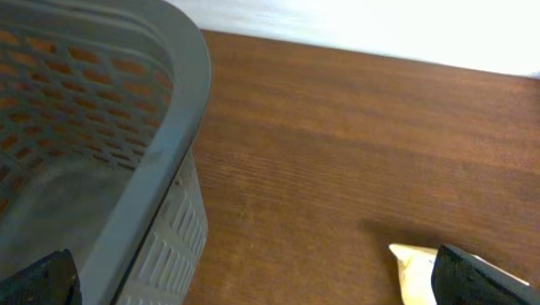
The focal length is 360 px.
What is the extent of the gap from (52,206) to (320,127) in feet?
1.127

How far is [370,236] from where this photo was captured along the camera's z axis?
16.56 inches

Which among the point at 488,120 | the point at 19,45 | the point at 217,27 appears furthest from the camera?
the point at 217,27

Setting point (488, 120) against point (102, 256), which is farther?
point (488, 120)

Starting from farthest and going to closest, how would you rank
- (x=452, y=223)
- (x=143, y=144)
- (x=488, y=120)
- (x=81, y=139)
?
(x=488, y=120) > (x=452, y=223) > (x=81, y=139) > (x=143, y=144)

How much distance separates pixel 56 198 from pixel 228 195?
0.203 m

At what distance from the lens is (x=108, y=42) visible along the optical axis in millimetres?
221

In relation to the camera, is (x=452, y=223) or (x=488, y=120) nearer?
(x=452, y=223)

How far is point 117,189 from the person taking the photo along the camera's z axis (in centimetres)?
41.6

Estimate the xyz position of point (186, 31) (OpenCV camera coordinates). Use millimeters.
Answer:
(-44, -63, 186)

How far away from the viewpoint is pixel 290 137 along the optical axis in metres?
0.483

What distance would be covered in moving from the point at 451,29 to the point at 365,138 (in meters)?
0.182

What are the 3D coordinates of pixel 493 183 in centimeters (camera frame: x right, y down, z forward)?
(27.0, 3.7, 44.4)

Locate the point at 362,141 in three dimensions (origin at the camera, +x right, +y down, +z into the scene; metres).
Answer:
(0.121, -0.014, 0.475)

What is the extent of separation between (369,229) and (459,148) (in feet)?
0.535

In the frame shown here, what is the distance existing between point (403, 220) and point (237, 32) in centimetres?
37.2

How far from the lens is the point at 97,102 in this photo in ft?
0.979

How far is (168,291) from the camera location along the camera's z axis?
1.004ft

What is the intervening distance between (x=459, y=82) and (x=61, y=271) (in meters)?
0.543

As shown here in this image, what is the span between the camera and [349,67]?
1.740 ft

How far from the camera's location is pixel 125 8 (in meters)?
0.197

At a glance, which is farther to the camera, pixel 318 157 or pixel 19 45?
pixel 318 157

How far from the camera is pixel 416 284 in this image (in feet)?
1.230
